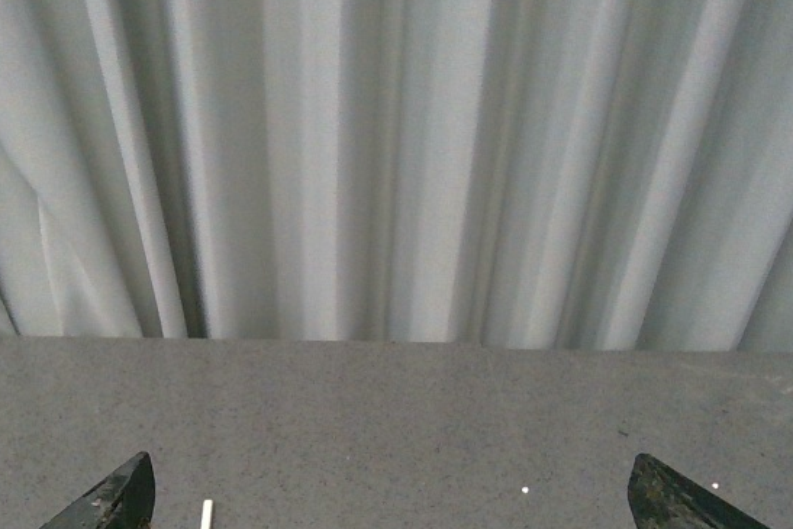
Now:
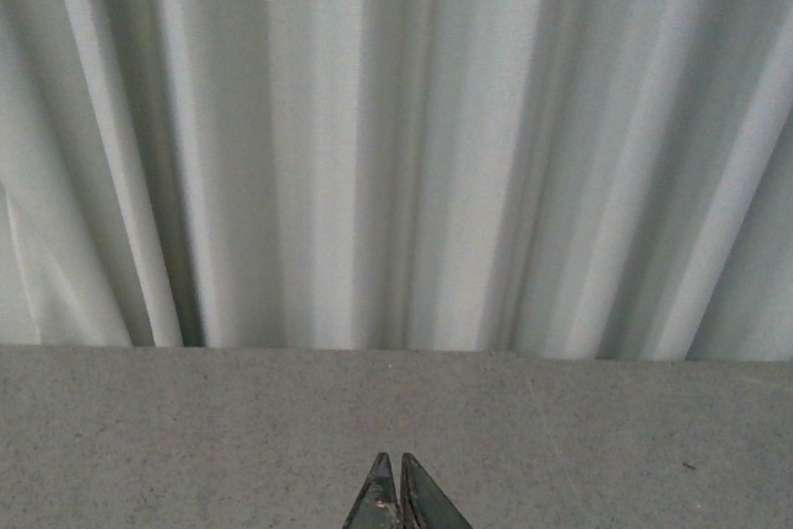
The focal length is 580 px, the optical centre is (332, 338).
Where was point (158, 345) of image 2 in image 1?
[166, 337]
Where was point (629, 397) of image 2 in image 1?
[578, 379]
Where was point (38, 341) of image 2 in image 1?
[60, 333]
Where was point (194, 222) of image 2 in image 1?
[199, 227]
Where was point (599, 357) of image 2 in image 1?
[555, 347]
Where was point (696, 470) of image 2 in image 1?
[629, 436]
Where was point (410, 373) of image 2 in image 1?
[387, 359]
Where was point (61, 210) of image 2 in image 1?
[85, 216]
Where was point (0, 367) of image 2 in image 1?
[28, 353]
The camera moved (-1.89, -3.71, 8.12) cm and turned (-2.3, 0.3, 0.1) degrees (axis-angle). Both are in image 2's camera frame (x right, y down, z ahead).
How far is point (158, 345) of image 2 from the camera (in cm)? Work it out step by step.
Same point in image 1: (166, 337)
Lens distortion: small
Without the rotation = (166, 337) rotated by (2.3, -0.3, -0.1) degrees = (163, 314)
Shift in y = 314 − 345 = -31 px
Pixels from centre = 314 − 338 = -24 px
Depth = (focal length × move down − pixels from centre × move ahead) / shift = (580 × (-3.71) − (-24) × 8.12) / (-31) = (-2151.8 − (-194.88)) / (-31) = -1956.92 / (-31) = 63.1 cm
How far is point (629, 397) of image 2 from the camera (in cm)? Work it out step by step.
Same point in image 1: (578, 379)
Lens distortion: small
Without the rotation = (578, 379) rotated by (2.3, -0.3, -0.1) degrees = (574, 355)
Shift in x = 574 − 629 = -55 px
Pixels from centre = 574 − 332 = 242 px
Depth = (focal length × move right − pixels from centre × move ahead) / shift = (580 × (-1.89) − 242 × 8.12) / (-55) = (-1096.2 − 1965.04) / (-55) = -3061.24 / (-55) = 55.7 cm
